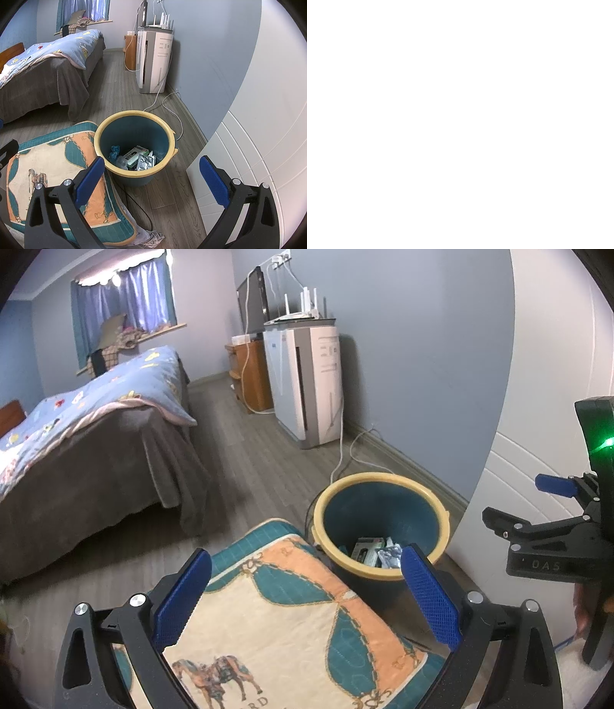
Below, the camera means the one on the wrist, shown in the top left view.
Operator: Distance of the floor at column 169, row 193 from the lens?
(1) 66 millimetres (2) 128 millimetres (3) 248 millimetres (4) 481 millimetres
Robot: (4) 481 millimetres
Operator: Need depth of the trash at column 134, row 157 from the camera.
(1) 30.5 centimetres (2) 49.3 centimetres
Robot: (2) 49.3 centimetres
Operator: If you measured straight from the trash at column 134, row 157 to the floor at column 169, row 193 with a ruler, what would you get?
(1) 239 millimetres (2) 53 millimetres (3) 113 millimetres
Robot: (1) 239 millimetres
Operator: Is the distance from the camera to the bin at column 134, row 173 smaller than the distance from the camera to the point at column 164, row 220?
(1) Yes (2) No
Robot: (1) Yes
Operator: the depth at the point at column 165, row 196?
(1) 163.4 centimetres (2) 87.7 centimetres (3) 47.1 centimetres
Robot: (3) 47.1 centimetres
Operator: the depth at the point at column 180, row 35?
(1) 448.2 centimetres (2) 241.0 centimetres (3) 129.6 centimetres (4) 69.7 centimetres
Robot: (4) 69.7 centimetres
